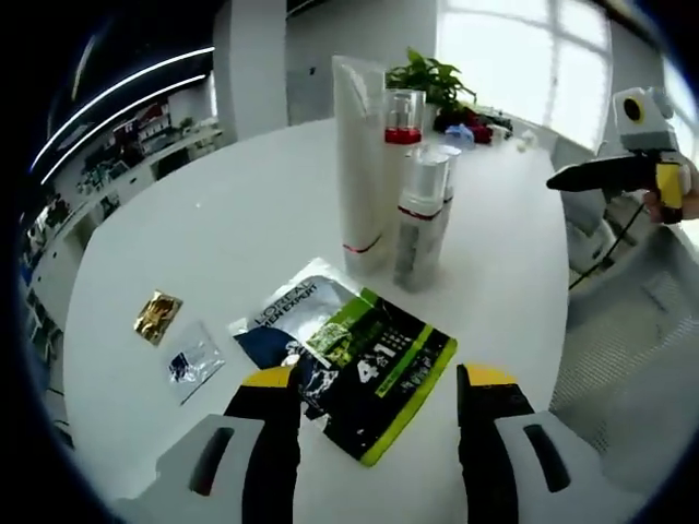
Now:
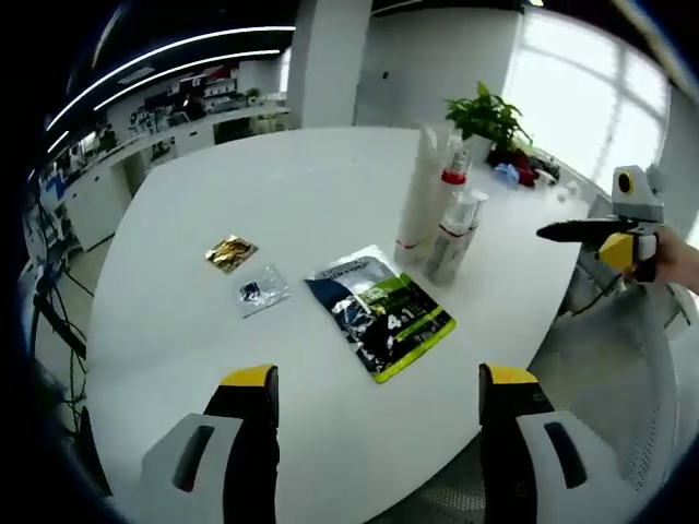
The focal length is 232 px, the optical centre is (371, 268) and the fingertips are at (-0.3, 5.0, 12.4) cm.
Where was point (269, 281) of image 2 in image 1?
[198, 346]
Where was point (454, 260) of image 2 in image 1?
[432, 252]
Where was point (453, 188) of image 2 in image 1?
[406, 148]
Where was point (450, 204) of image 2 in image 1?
[407, 171]
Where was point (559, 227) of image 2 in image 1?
[572, 173]
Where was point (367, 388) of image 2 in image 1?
[353, 477]
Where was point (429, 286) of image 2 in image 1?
[405, 298]
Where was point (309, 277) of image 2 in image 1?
[240, 330]
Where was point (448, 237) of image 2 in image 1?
[415, 222]
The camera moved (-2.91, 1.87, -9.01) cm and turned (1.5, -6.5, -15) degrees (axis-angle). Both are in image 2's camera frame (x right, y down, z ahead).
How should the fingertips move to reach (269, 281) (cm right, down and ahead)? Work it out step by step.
Same point in image 1: (198, 346)
Lens distortion: too large to triangulate
Depth ≈ 26.4 cm
Right of the camera ≈ -12.5 cm
Down from the camera ≈ 1.5 cm
From the fingertips = (right, down, depth) - fingertips = (-12.5, 1.5, 26.4) - (-0.3, 5.0, 12.4) = (-12.2, -3.5, 14.0) cm
If I closed now, would that point be between the fingertips? no
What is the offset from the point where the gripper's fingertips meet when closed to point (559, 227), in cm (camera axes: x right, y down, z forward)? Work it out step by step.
Same point in image 1: (572, 173)
Lens distortion: too large to triangulate
Depth ≈ 21.1 cm
Right of the camera ≈ 23.0 cm
Down from the camera ≈ -5.0 cm
From the fingertips = (right, down, depth) - fingertips = (23.0, -5.0, 21.1) - (-0.3, 5.0, 12.4) = (23.3, -10.0, 8.7) cm
If I closed now, would that point be between the fingertips? no
